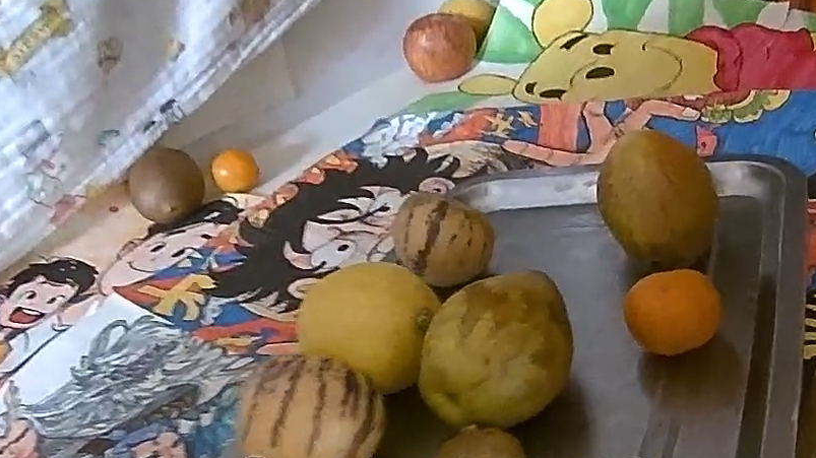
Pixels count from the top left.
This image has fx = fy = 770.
<question>The small orange seen at 676,309 width (mm)?</question>
<answer>Around 36 mm across.</answer>
<question>From the camera, how far is the small orange seen at 676,309 (mm)?</question>
<answer>Somewhere near 261 mm.</answer>
